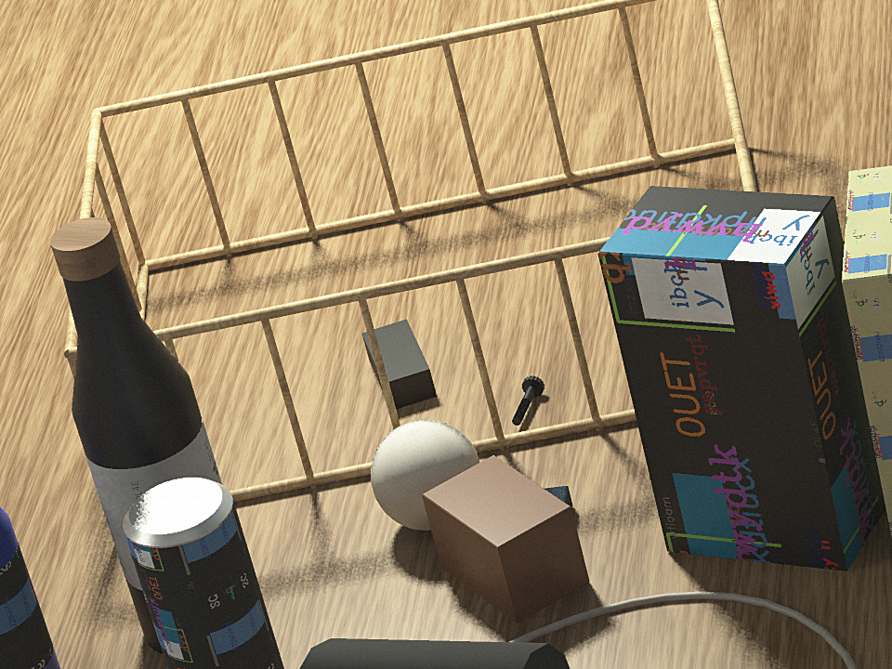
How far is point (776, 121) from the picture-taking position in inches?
88.14

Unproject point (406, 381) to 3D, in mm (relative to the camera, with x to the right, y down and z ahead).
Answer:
(-21, 25, 2054)

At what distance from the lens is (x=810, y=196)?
180.1 centimetres

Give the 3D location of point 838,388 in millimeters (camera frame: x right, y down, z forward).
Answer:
(187, 26, 1818)

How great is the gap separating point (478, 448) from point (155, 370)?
0.23 m

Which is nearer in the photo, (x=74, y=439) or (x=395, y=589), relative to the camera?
(x=395, y=589)

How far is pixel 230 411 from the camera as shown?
209.7cm

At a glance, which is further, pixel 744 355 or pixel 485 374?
pixel 485 374

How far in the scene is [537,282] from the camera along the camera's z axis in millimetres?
2142

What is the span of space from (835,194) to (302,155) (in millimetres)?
359

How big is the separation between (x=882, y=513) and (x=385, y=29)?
695mm

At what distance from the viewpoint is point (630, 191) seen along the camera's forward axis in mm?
2206

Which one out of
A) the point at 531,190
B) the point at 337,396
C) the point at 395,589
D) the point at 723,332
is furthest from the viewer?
the point at 531,190

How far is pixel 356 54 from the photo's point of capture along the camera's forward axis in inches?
85.87

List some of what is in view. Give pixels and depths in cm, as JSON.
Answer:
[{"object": "box", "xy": [745, 374], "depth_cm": 180.2}]

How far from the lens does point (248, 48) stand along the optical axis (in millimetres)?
2476

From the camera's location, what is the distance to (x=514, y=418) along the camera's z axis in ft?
6.60

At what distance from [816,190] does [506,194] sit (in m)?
0.19
